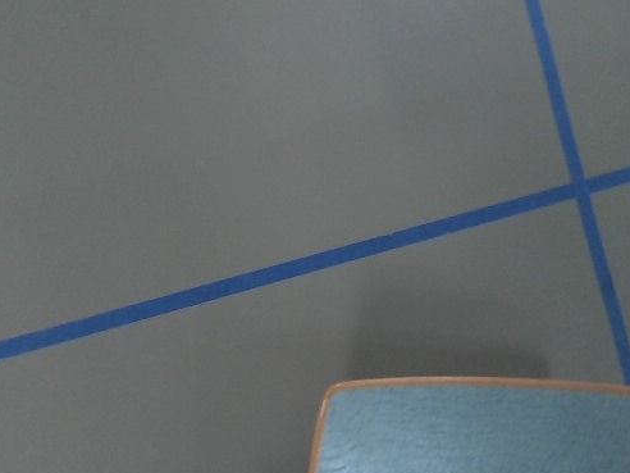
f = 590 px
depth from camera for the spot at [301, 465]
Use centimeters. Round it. 35 centimeters
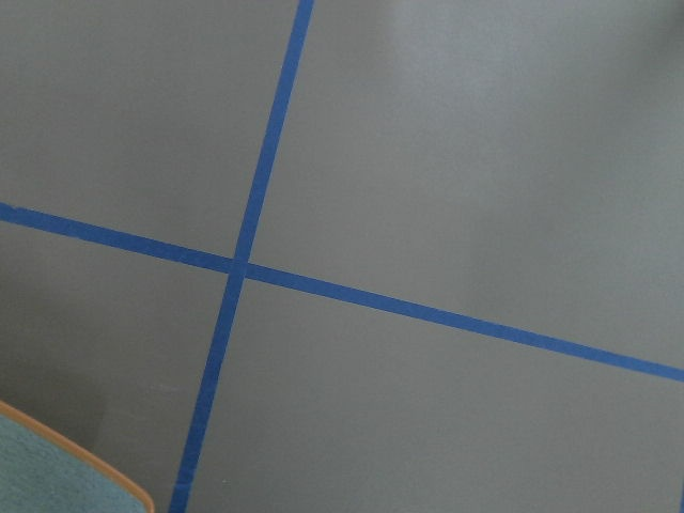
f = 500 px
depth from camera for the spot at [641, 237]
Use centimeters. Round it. 42 centimeters
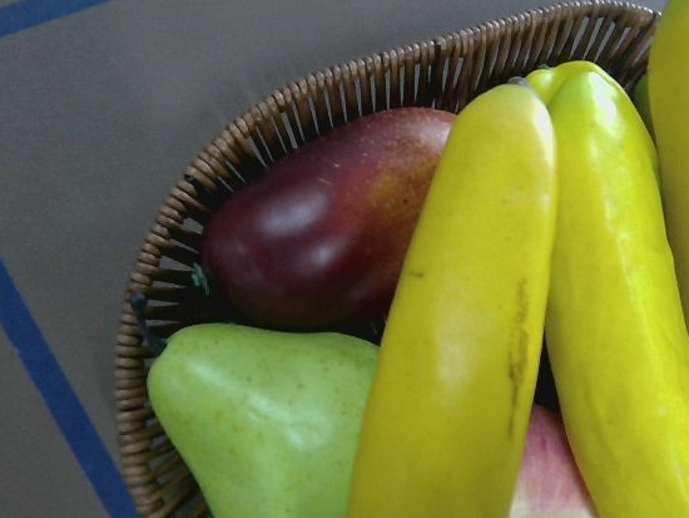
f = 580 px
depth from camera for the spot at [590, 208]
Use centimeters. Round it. 17 centimeters
